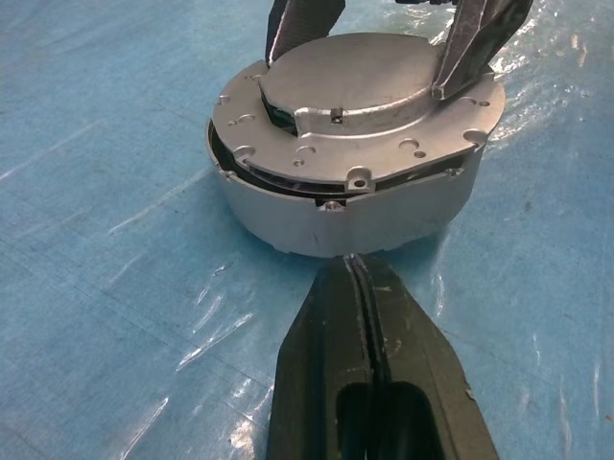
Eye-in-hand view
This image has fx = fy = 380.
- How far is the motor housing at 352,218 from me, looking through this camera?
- approx. 10.6 centimetres
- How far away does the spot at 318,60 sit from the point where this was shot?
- approx. 12.9 centimetres
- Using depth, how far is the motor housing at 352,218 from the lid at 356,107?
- approx. 3.0 centimetres
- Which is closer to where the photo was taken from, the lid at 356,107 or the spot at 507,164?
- the lid at 356,107
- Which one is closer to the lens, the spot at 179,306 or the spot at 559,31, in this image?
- the spot at 179,306
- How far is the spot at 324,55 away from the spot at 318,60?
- approx. 0.5 centimetres
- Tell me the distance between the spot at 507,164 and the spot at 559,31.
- approx. 16.3 centimetres
